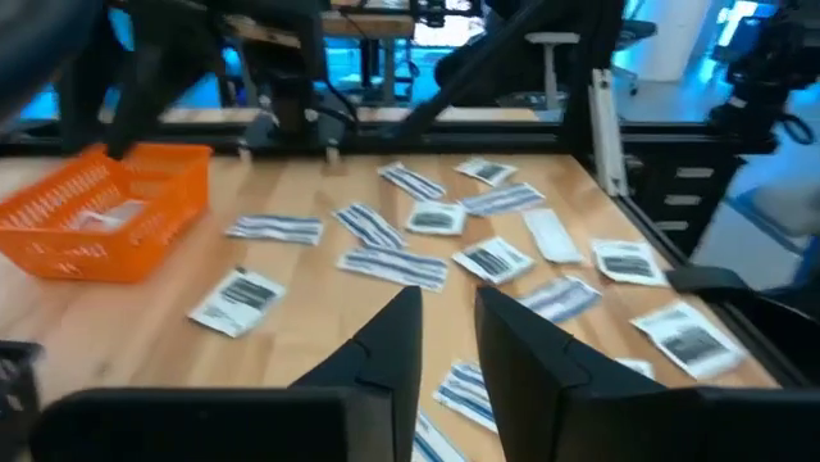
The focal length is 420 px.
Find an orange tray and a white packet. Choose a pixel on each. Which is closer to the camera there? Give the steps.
Orange tray: at (172, 188), depth: about 35.1 cm
White packet: at (232, 309), depth: about 30.4 cm
Depths: 30.4 < 35.1
Closer to the camera: white packet
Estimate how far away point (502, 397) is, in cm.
8.4
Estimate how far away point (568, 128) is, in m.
0.541
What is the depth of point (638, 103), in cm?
293.8
